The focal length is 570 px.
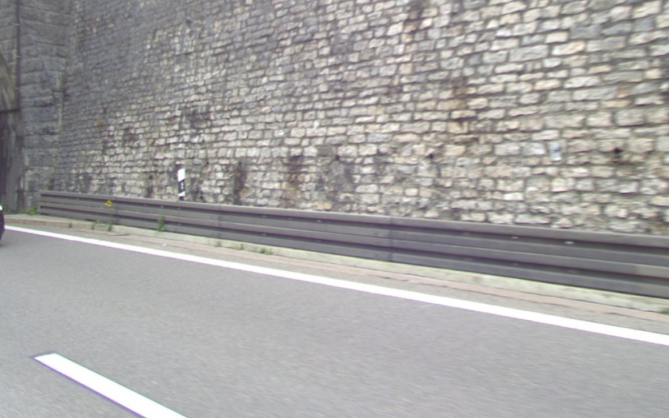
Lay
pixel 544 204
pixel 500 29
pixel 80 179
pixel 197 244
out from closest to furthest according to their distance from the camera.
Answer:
pixel 544 204
pixel 500 29
pixel 197 244
pixel 80 179

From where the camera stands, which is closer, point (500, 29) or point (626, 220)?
point (626, 220)

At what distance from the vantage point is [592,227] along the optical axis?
671 centimetres

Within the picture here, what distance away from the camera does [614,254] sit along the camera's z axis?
6.17 m

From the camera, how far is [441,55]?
8.53 metres

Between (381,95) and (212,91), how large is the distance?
187 inches

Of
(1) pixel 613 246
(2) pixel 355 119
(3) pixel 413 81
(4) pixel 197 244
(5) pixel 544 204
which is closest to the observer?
(1) pixel 613 246

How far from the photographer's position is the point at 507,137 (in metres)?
7.57

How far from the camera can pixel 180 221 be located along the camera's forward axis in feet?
38.0

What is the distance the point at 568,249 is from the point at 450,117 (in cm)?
268

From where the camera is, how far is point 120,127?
48.3ft

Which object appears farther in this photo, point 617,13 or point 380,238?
point 380,238

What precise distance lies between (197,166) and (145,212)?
1.49 metres

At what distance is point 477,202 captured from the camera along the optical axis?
25.5 feet

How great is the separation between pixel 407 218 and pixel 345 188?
156cm

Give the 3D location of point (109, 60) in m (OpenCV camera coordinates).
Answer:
(-6.26, -4.01, 15.73)

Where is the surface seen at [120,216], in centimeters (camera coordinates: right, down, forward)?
(-493, 15, 1333)

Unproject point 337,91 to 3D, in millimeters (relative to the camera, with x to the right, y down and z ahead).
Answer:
(58, -1993, 9850)

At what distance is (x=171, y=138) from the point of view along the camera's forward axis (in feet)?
43.3

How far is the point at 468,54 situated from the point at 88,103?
12.0m

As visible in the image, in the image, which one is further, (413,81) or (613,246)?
(413,81)

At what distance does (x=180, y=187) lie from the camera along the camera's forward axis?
498 inches

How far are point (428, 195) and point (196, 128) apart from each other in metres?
6.33
